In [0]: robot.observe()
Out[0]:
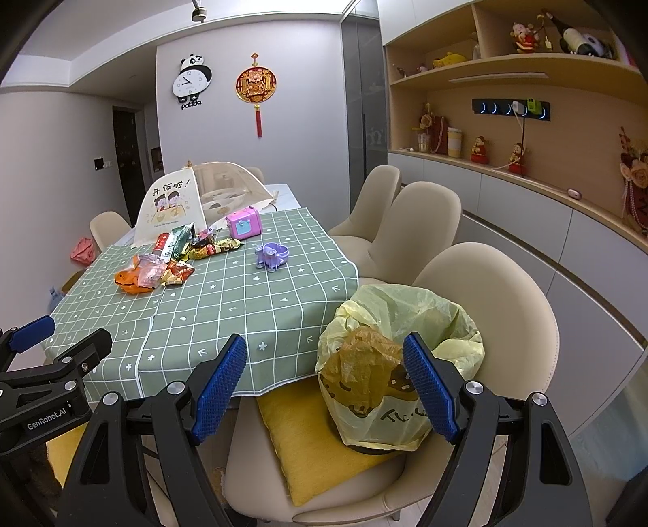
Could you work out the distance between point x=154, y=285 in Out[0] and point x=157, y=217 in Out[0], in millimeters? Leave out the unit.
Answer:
437
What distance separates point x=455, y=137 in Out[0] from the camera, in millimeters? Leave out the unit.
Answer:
1103
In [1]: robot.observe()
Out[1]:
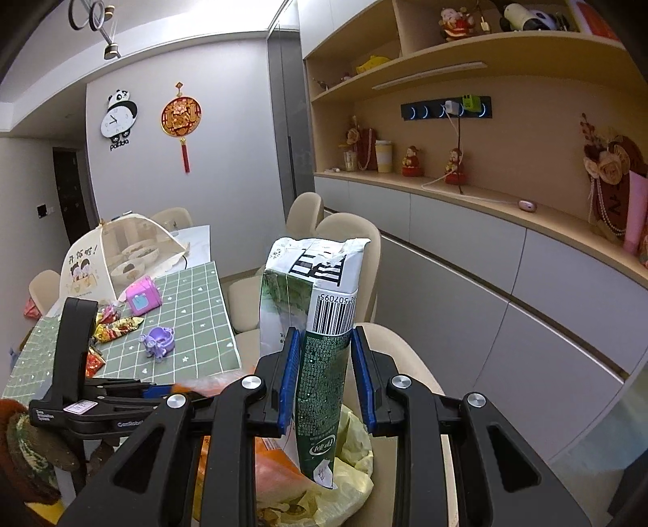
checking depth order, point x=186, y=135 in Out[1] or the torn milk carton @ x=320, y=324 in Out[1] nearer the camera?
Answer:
torn milk carton @ x=320, y=324 in Out[1]
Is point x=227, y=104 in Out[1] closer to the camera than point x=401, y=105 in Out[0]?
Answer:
No
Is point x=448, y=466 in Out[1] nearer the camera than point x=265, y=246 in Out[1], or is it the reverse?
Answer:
point x=448, y=466 in Out[1]
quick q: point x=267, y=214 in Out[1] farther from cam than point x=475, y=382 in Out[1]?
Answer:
Yes
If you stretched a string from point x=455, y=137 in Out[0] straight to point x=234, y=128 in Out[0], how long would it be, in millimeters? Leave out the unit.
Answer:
1820
